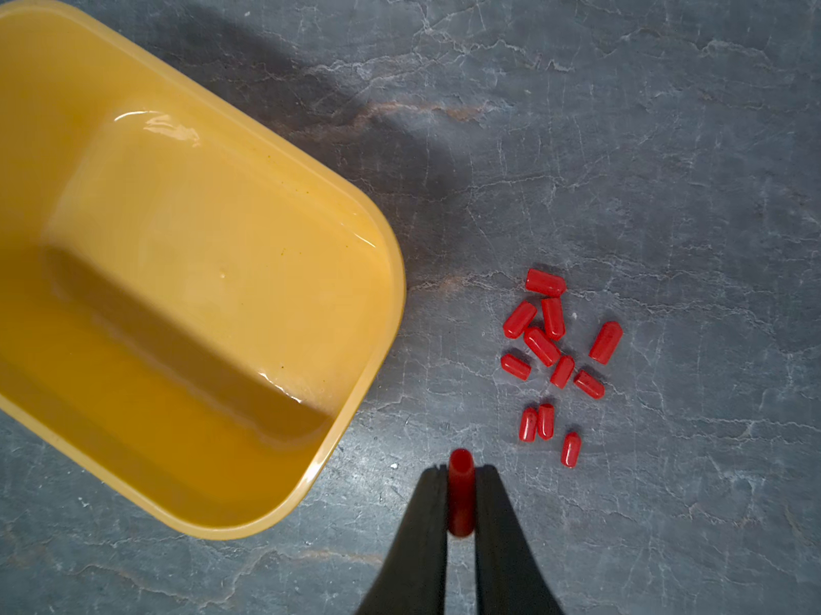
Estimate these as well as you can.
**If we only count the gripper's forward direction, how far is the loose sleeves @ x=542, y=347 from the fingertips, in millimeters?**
108 mm

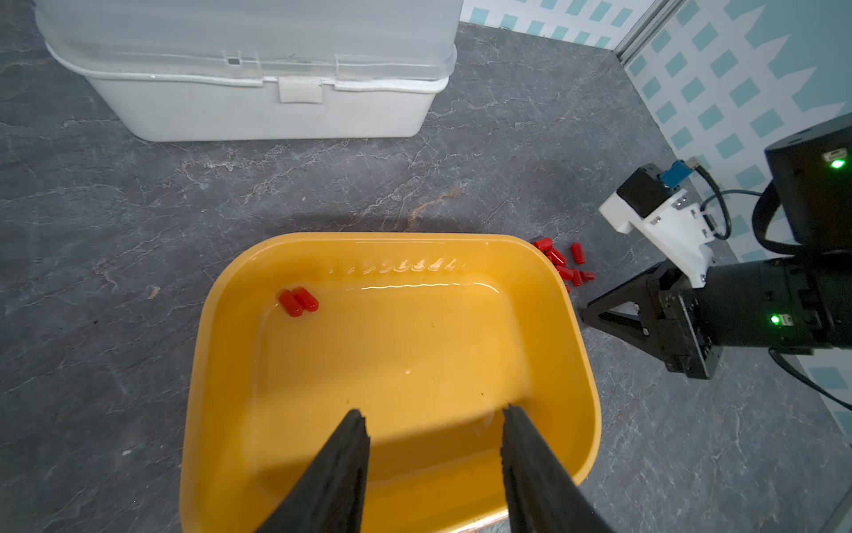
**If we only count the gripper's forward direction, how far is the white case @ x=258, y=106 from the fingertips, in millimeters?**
195 mm

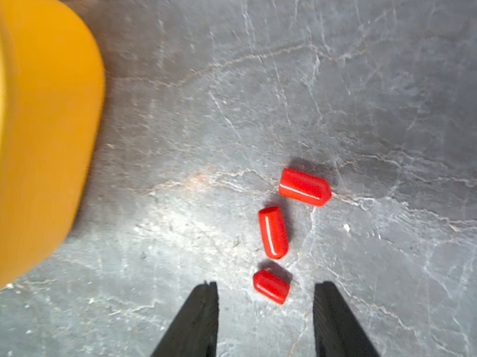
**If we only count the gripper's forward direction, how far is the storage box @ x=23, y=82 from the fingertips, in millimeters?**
44 mm

